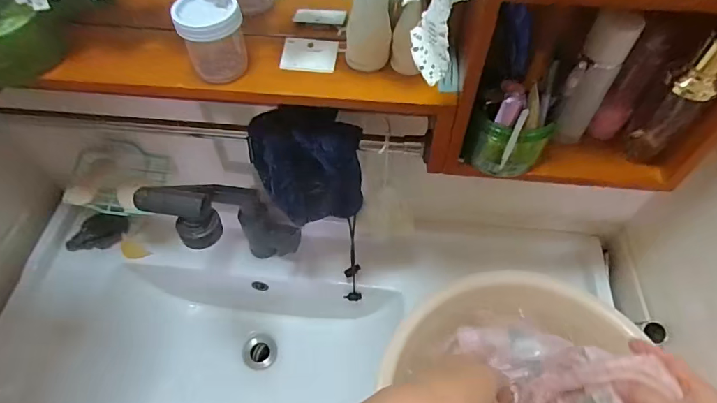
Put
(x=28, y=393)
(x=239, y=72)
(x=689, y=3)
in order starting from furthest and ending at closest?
1. (x=28, y=393)
2. (x=239, y=72)
3. (x=689, y=3)

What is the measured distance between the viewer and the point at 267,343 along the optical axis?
2.668 ft

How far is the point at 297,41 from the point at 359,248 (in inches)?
15.28

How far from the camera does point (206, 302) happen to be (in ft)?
2.612

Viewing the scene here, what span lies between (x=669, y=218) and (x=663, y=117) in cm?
18.8

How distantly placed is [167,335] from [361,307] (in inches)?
13.13

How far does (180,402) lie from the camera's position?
29.53 inches

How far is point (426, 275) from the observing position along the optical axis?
29.85 inches

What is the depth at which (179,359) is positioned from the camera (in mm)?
764

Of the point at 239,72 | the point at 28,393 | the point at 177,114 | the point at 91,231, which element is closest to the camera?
the point at 239,72

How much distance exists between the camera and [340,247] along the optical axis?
0.724 m

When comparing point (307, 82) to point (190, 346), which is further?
point (190, 346)

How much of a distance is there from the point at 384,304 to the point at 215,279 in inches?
11.46

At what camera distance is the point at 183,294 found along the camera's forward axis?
30.90 inches

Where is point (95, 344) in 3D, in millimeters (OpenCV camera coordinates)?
(-412, 225, 696)

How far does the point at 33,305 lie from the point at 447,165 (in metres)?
0.646

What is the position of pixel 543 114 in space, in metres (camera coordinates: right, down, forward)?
(0.174, -0.082, 0.427)

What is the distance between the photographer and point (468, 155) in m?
0.485

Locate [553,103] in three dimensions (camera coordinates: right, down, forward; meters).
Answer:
(0.185, -0.093, 0.430)

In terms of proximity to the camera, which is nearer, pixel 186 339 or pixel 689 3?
pixel 689 3

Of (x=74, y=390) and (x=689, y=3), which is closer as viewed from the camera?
(x=689, y=3)

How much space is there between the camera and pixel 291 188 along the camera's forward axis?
51.9 centimetres

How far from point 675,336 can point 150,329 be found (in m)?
0.771
